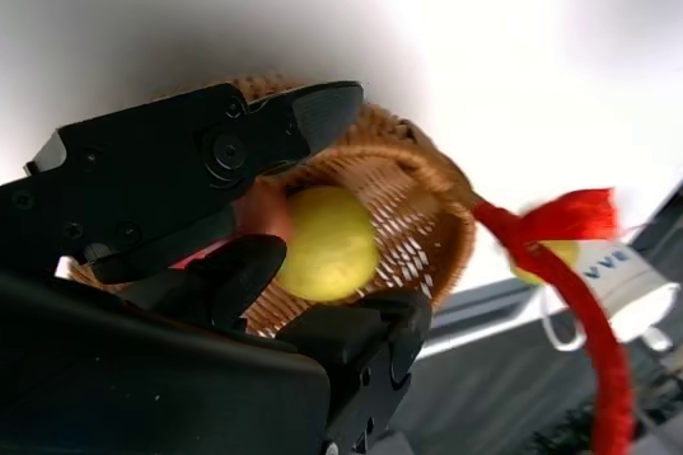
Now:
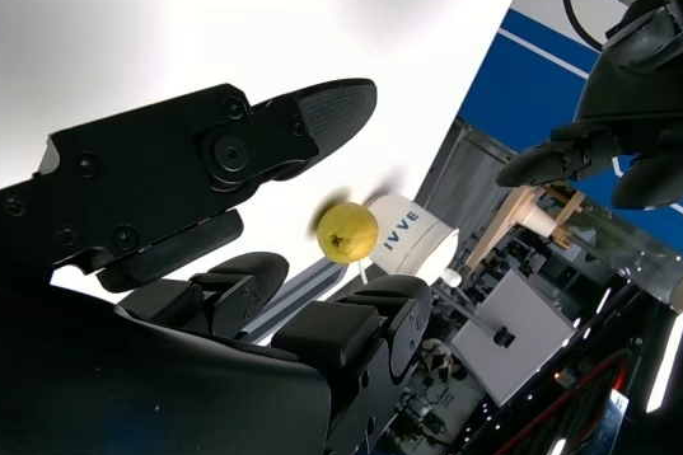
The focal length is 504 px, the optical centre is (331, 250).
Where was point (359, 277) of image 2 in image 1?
[535, 323]
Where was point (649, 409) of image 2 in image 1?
out of view
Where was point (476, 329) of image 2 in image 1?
[660, 451]
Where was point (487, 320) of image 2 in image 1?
[677, 441]
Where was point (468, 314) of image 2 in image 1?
[652, 426]
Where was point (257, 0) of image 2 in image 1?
out of view
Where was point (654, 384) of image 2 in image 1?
out of view
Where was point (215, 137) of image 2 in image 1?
on the gripper
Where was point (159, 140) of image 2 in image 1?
on the gripper
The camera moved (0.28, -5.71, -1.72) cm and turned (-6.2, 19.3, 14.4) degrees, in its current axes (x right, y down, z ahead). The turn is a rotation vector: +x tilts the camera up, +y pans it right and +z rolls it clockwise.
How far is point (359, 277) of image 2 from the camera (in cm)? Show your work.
Match in image 1: (535, 323)
Lens distortion: small
Without the rotation = (535, 323) rotated by (6.2, -19.3, -14.4) degrees = (360, 236)
Parallax in y = 236 - 277 = -41 px
Pixels from centre = 236 - 250 = -14 px
Depth = (focal length × move down - pixels from centre × move ahead) / parallax = (504 × (-5.71) - (-14) × (-1.72)) / (-41) = (-2877.84 - 24.08) / (-41) = -2901.92 / (-41) = 70.8 cm
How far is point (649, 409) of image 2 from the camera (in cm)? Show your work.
Match in image 1: out of view, so can't triangulate
Estimated depth ≈ 377.8 cm
